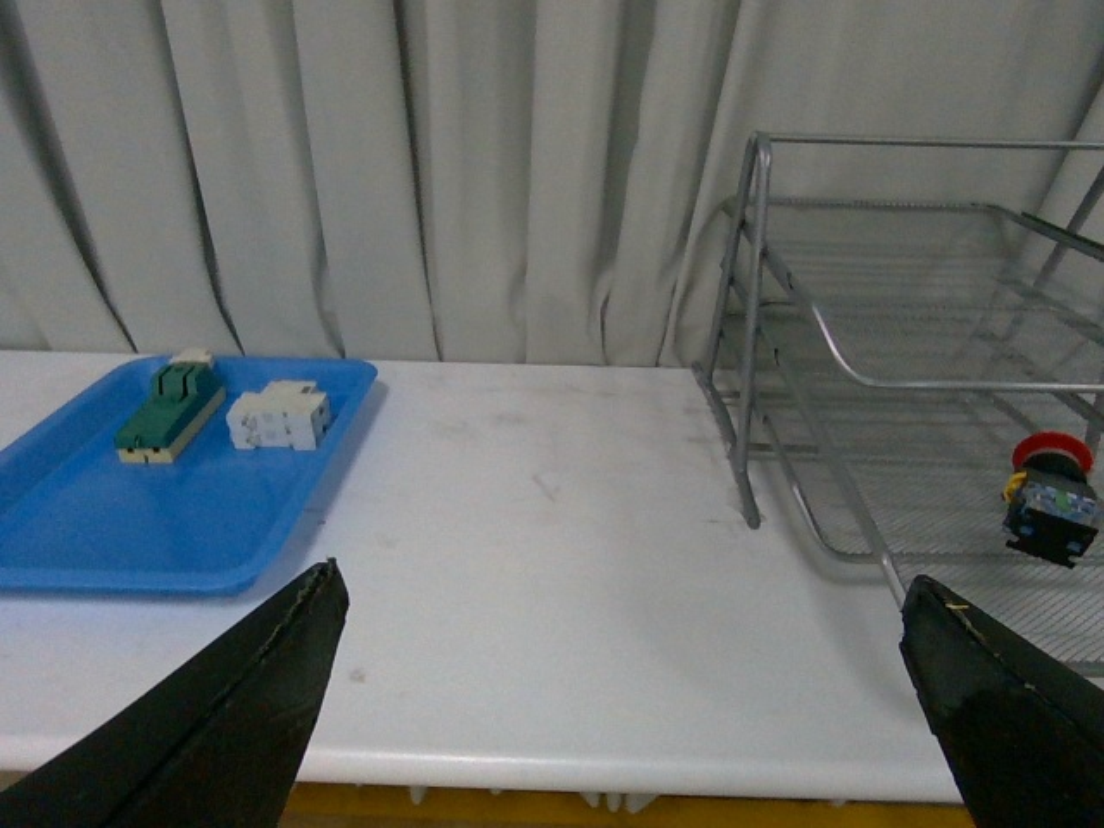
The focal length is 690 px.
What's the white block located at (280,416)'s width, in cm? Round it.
A grasp on the white block located at (280,416) requires a jaw opening of about 8 cm.
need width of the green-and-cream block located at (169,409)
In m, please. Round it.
Edge to edge, the green-and-cream block located at (169,409) spans 0.06 m.
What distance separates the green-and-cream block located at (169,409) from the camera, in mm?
From the viewpoint of this photo, the green-and-cream block located at (169,409) is 605 mm away.
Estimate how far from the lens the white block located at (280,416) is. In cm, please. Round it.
The white block located at (280,416) is at a depth of 59 cm.
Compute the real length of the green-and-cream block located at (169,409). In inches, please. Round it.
Physically, the green-and-cream block located at (169,409) is about 5 in in length.
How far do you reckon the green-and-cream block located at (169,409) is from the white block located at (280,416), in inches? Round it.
Between the green-and-cream block located at (169,409) and the white block located at (280,416), the distance is 4 in.
